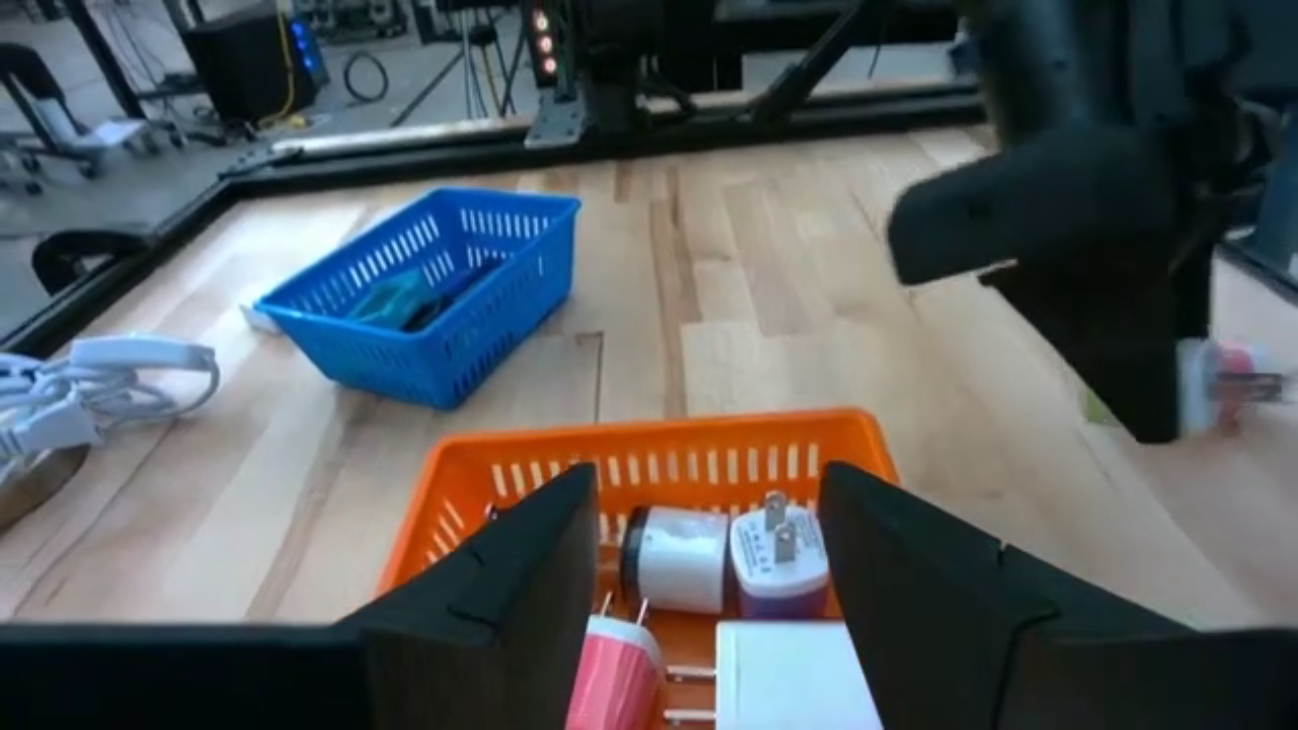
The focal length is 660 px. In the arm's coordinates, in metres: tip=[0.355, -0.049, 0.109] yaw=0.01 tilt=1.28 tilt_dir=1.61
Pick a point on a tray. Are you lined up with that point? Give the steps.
Tray: pixel (650, 477)
Going straight down, the gripper lands: below the picture
Gap right in the picture ≈ -0.020 m
Gap up in the picture ≈ 0.088 m
Picture right, in the arm's axes = (cos(yaw), sin(yaw)) = (cos(0.01), sin(0.01)) = (1.000, 0.010)
Picture up, in the arm's axes = (-sin(yaw), cos(yaw)) = (-0.010, 1.000)
Move = gap right * picture right + gap up * picture up = -0.020 * (1.000, 0.010) + 0.088 * (-0.010, 1.000) = (-0.021, 0.088) m
Goal = tip + move = (0.355, -0.049) + (-0.021, 0.088) = (0.334, 0.039) m
Distance to move = sqrt((-0.021)^2 + 0.088^2) = 0.090 m
Lined up (within 0.02 m)? 0.090 >= 0.02, so no
